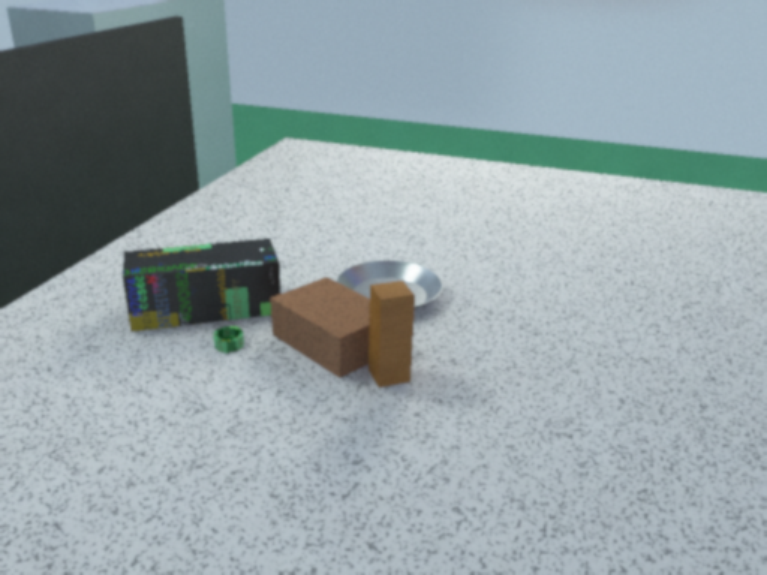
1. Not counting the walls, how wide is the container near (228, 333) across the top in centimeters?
2.9 cm
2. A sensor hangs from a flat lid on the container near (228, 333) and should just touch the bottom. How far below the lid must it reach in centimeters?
1.2 cm
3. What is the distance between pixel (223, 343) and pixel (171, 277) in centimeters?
11.0 cm
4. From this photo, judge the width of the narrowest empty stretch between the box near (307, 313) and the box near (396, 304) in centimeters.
1.0 cm
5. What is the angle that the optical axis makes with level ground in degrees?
27°
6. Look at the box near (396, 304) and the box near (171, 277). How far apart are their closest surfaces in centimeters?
17.7 cm
